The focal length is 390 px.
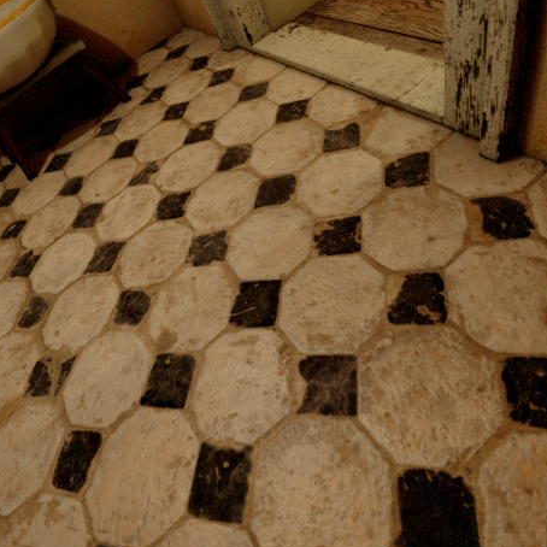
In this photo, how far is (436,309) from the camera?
0.84 m

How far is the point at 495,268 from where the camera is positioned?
0.84m

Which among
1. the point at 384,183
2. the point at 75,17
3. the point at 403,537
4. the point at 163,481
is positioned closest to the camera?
the point at 403,537

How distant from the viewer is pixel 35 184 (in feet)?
5.91

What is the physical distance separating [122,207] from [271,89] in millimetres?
765

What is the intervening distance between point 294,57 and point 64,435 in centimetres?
155

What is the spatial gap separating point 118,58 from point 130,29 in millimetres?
178

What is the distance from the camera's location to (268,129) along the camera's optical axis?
1397 mm

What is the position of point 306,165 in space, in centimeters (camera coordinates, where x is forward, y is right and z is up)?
(122, 11, 35)

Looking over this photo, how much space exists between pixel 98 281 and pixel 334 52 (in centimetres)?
124

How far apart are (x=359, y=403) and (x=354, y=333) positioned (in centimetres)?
15

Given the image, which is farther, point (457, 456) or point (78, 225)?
point (78, 225)

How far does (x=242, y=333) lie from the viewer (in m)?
0.98

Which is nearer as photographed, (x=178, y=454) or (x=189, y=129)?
(x=178, y=454)

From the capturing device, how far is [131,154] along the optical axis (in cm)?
164

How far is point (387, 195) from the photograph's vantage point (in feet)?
3.42

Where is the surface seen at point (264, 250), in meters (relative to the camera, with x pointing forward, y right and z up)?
(1.10, -0.02, 0.07)

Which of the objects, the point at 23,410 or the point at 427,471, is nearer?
the point at 427,471

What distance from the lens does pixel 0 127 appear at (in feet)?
5.43

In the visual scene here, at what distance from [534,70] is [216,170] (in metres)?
0.98

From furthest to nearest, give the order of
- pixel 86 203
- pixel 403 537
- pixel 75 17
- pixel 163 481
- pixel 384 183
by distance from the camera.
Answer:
1. pixel 75 17
2. pixel 86 203
3. pixel 384 183
4. pixel 163 481
5. pixel 403 537

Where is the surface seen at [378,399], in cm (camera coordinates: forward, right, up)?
(79, 21, -25)

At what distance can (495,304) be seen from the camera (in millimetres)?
799
